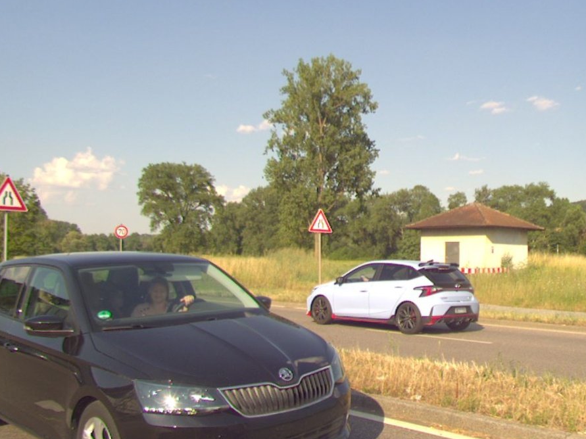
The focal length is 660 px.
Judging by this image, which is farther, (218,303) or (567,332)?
(567,332)

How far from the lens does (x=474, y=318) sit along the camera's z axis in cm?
1129

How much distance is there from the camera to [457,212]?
39.9m

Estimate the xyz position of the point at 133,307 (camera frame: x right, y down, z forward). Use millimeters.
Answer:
(-1353, 755, 6022)

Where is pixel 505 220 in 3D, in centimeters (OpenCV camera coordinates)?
(1319, 3, 3907)

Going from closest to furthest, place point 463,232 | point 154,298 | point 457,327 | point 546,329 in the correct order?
1. point 154,298
2. point 457,327
3. point 546,329
4. point 463,232

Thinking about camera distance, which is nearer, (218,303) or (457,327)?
(218,303)

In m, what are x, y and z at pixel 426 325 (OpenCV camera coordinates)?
(2.57, 1.96, 12.24)

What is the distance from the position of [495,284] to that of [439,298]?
107cm

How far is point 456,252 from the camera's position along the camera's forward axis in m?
38.0

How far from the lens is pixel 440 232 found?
39.0 meters

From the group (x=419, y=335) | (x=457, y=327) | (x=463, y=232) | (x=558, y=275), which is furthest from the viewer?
(x=463, y=232)

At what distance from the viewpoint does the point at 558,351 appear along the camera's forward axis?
1027 cm

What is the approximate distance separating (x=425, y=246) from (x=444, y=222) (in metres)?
1.98

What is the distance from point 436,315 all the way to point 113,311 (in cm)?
742

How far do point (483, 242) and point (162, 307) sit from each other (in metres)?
32.5

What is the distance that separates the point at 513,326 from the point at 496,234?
2665cm

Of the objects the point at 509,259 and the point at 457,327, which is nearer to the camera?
the point at 457,327

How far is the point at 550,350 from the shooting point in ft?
33.9

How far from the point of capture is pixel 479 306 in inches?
446

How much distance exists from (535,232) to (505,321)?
2961 cm

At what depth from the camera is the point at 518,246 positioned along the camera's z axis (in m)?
38.7

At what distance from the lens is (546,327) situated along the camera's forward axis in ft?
45.5
